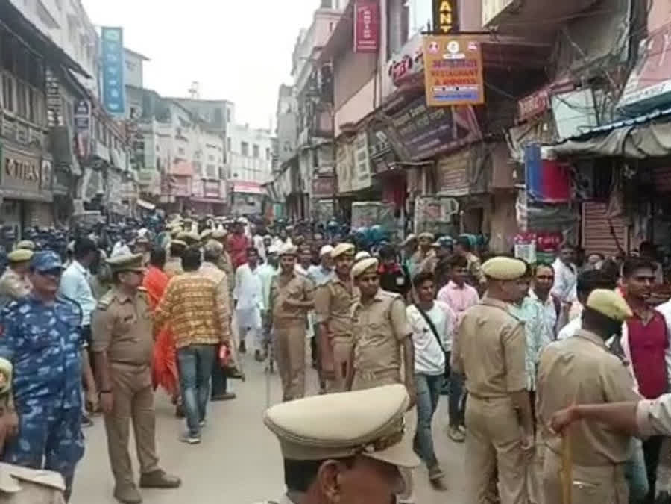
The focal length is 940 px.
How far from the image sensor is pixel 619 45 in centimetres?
1132

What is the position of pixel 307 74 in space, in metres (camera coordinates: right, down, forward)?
(-1.33, -8.47, 45.13)

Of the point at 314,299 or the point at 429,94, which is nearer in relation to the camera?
the point at 314,299

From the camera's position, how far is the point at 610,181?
1048 centimetres

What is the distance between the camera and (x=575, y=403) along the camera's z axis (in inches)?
180

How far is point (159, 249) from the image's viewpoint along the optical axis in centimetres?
1008

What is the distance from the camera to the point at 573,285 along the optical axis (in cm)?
942

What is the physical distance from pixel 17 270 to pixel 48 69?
70.5 feet

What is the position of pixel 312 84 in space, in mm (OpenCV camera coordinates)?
(-1026, -7328, 41488)

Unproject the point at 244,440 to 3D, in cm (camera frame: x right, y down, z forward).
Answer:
(-84, 173, 875)

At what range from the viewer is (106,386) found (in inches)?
258

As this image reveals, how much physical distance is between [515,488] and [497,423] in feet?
1.43

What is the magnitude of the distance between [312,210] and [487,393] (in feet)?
124

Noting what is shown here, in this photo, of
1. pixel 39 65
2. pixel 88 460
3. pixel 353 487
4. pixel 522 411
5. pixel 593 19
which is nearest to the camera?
pixel 353 487

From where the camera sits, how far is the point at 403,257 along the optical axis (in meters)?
14.0

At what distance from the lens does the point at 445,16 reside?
15515 millimetres

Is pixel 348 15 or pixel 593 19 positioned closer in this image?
pixel 593 19

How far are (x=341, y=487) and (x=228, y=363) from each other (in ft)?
24.6

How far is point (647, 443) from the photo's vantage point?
19.3ft

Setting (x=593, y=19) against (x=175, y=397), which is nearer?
(x=175, y=397)

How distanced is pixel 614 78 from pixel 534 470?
6.60 meters

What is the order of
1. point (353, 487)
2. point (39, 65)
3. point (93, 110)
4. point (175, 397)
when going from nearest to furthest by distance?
point (353, 487), point (175, 397), point (39, 65), point (93, 110)

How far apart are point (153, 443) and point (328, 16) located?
32.6m
